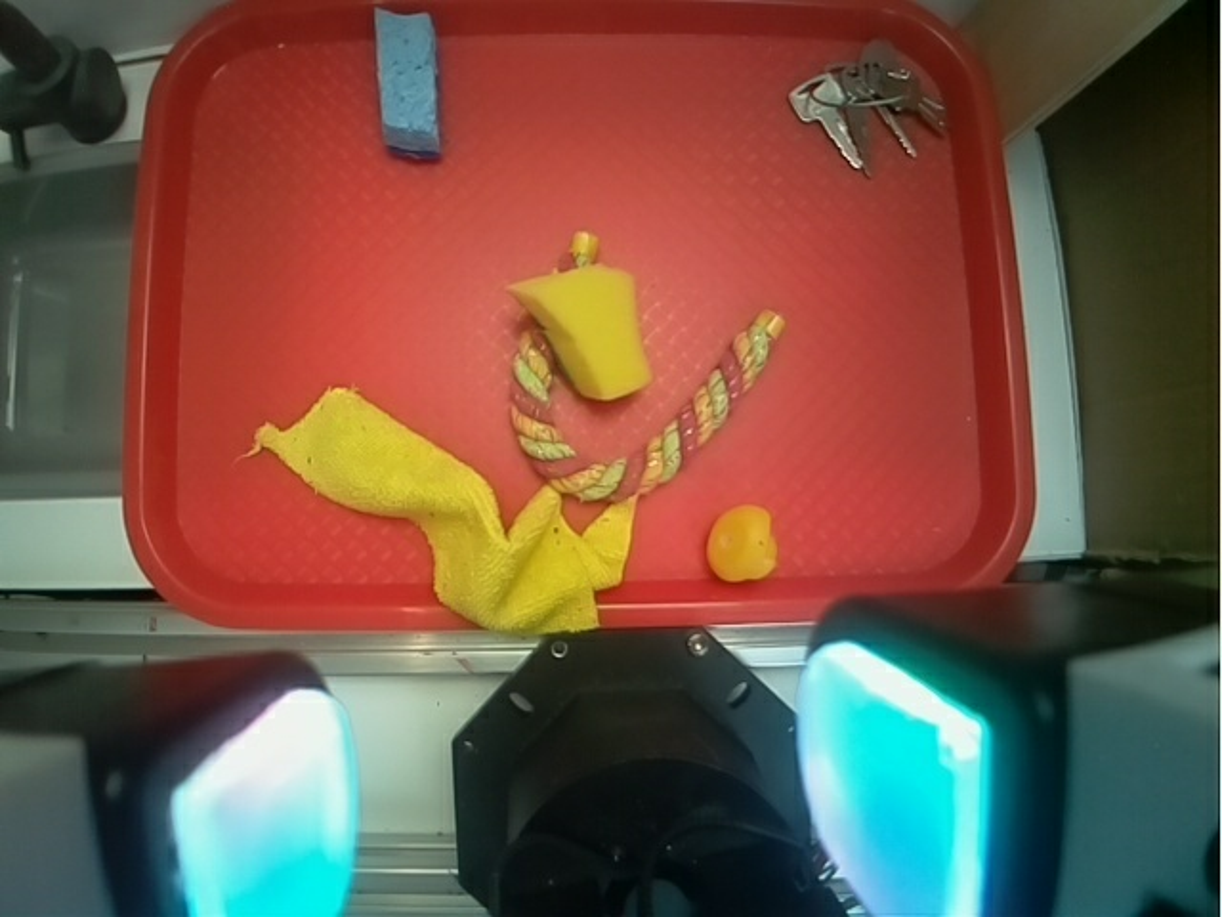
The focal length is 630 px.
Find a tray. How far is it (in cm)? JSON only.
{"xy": [266, 251], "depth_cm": 28.8}
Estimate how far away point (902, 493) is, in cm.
29.2
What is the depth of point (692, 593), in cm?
28.0
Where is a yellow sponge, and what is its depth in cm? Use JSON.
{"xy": [587, 329], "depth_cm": 25.0}
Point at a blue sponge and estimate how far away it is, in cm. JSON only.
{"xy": [405, 81], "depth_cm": 27.7}
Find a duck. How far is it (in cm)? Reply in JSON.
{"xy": [743, 547], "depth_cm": 27.3}
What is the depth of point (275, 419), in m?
0.284
